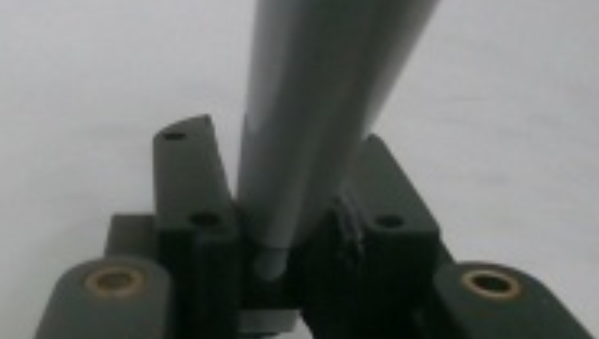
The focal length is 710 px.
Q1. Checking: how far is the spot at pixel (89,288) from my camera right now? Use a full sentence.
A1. The camera is separated from the spot at pixel (89,288) by 0.073 m.

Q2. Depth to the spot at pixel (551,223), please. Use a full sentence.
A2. The spot at pixel (551,223) appears at a camera distance of 0.168 m.

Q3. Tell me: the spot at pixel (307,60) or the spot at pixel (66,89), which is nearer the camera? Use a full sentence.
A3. Of the spot at pixel (307,60) and the spot at pixel (66,89), the shallower in depth is the spot at pixel (307,60).

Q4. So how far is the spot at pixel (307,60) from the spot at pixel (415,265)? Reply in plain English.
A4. Straight-line distance, the spot at pixel (307,60) to the spot at pixel (415,265): 0.037 m.

